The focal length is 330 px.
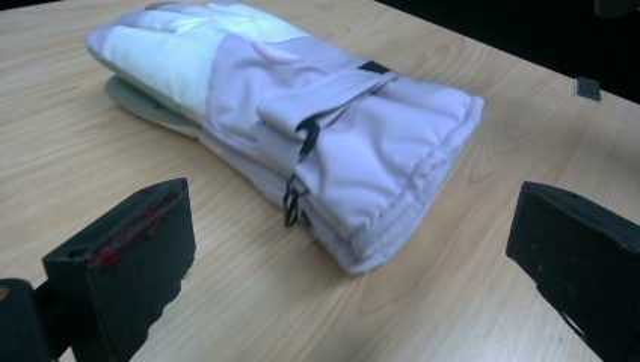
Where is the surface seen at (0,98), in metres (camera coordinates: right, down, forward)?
(-0.245, -0.063, 0.250)

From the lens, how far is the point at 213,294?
162 mm

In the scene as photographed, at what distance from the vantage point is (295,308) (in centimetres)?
16.1

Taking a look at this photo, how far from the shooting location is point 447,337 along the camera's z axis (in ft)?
0.518

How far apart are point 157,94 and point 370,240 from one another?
0.517ft

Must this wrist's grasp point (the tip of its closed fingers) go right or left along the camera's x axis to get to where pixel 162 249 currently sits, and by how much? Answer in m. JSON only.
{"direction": "left", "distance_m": 0.044}

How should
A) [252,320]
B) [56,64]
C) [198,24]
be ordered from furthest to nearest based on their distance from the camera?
[56,64]
[198,24]
[252,320]

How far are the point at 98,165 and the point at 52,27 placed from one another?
0.230 m

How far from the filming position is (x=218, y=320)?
154 mm

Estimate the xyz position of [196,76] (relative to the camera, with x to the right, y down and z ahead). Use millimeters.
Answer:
(-73, -62, 194)

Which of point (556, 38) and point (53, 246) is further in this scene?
point (556, 38)

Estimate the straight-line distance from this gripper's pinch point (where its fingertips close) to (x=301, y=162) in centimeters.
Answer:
5.2

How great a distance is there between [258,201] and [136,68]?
11.1cm

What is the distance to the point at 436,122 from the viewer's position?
156 mm

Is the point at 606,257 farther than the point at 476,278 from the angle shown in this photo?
No

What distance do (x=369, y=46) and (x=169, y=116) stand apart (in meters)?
0.242

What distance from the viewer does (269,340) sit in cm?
15.0

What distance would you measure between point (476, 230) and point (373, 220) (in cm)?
9.6

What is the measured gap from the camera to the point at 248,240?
7.28 inches

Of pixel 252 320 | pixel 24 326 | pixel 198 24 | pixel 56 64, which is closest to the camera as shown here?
pixel 24 326

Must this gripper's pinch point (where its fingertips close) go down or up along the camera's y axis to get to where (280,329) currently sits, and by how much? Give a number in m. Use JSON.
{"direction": "down", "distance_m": 0.062}

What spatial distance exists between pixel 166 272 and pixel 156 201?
0.053 ft

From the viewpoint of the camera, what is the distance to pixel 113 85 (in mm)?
239

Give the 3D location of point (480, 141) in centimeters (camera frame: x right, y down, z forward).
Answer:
(13.1, -3.3, 26.7)

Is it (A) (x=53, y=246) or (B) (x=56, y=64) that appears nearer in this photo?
(A) (x=53, y=246)

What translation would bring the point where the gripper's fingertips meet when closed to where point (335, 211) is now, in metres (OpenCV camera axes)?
(-0.003, 0.006, 0.035)

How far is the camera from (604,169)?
0.833 feet
